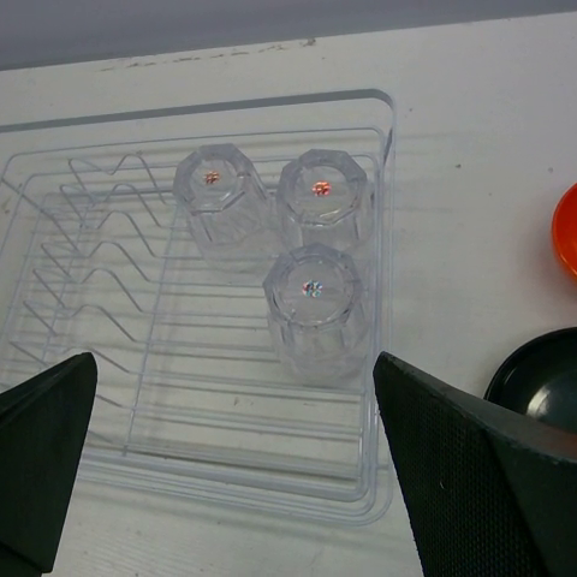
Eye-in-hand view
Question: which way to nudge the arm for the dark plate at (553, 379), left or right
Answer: Right

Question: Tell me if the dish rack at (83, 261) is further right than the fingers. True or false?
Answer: False

